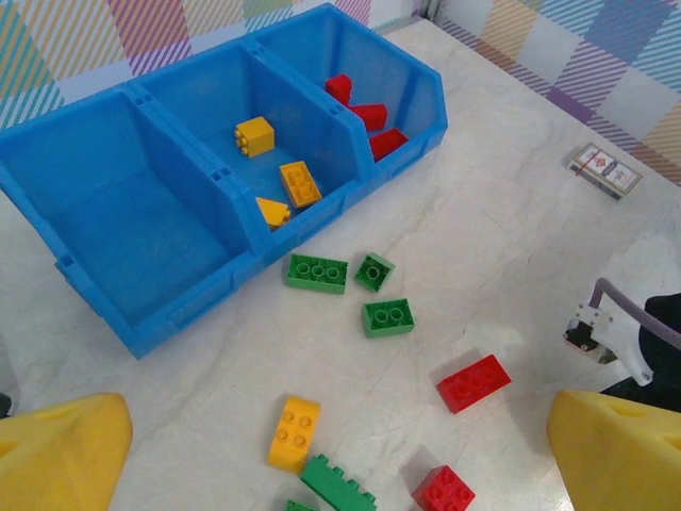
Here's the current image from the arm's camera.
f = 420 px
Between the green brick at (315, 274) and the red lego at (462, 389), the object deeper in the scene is the green brick.
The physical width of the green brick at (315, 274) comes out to 4 centimetres.
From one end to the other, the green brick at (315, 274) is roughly 6 centimetres.
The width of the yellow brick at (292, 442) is 3 centimetres.
